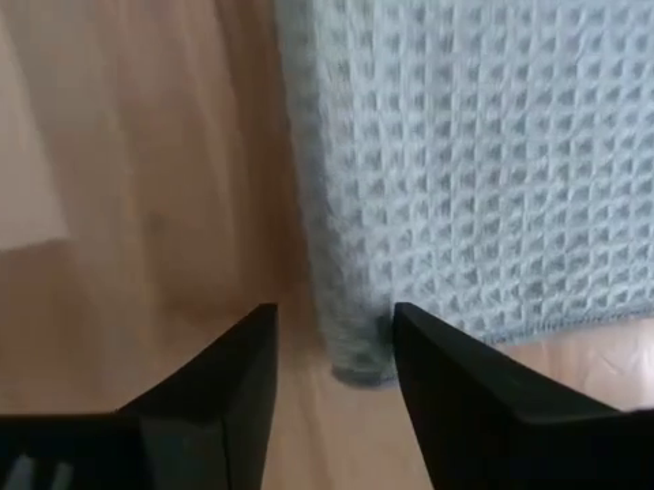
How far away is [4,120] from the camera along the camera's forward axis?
91 millimetres

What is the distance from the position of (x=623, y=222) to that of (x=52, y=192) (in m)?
0.15

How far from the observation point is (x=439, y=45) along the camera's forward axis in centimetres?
11.0

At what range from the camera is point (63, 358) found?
10.3cm

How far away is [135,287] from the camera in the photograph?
10.6cm

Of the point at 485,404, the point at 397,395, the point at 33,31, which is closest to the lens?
the point at 485,404

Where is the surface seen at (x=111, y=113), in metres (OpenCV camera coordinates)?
(-0.049, -0.030, 0.097)

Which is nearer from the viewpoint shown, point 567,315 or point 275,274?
point 275,274

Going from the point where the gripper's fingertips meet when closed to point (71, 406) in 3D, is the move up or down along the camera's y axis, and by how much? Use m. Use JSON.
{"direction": "down", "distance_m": 0.022}

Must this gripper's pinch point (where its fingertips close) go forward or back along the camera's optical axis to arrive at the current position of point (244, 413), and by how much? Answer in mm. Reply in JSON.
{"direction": "back", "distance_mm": 44}

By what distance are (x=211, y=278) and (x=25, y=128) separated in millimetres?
54

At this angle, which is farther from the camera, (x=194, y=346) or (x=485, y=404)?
(x=194, y=346)

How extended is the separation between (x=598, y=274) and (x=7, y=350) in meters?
0.16

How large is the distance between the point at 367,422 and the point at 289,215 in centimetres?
6.7

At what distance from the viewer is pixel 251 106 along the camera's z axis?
0.11 metres

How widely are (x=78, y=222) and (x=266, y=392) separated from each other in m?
0.06

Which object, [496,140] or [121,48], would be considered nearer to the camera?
[121,48]

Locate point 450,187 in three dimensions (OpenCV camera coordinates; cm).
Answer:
(3.2, -1.5, 11.8)

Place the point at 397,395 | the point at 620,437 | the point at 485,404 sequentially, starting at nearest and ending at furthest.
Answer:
the point at 620,437 → the point at 485,404 → the point at 397,395

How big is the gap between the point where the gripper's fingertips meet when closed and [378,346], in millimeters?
15

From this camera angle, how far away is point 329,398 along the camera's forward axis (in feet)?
0.42

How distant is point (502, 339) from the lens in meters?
0.13

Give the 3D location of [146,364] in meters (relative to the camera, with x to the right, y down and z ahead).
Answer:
(-0.046, 0.030, 0.109)

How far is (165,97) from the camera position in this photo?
0.10m

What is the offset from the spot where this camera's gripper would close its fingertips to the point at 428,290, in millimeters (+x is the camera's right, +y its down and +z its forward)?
(24, -6, 12)

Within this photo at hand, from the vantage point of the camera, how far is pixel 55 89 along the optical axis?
0.09m

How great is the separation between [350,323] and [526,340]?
0.06m
